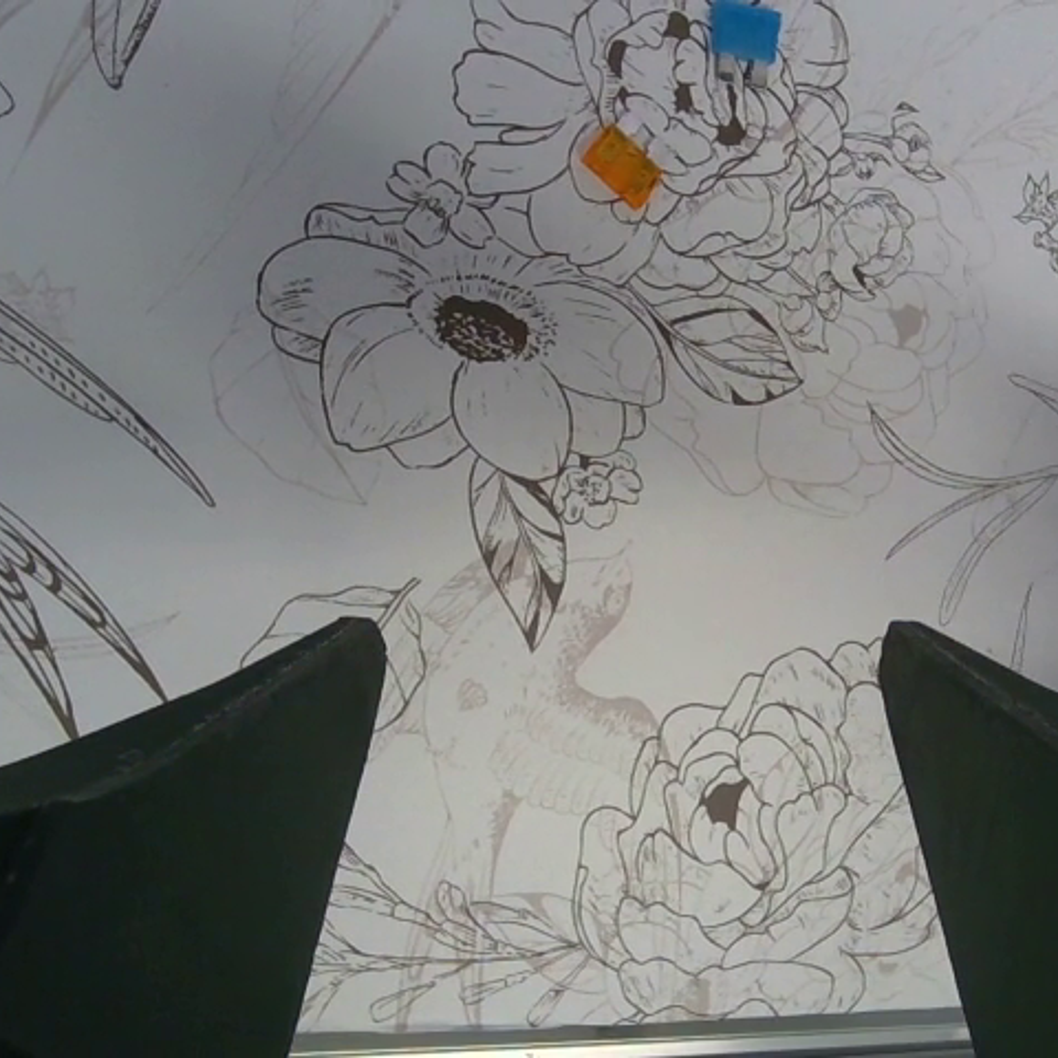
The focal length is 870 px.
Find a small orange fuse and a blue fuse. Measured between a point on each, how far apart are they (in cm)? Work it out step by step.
Small orange fuse: pixel (620, 164), depth ≈ 21.7 cm
Blue fuse: pixel (752, 45), depth ≈ 22.5 cm
Difference across the image ≈ 4.9 cm
Depth difference = 22.5 - 21.7 = 0.8 cm
Straight-line distance = sqrt(difference across the image^2 + depth difference^2) = sqrt(4.9^2 + 0.8^2) = 5.0 cm
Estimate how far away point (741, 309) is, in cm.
23.7
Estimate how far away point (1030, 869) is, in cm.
9.3
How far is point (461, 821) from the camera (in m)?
0.23
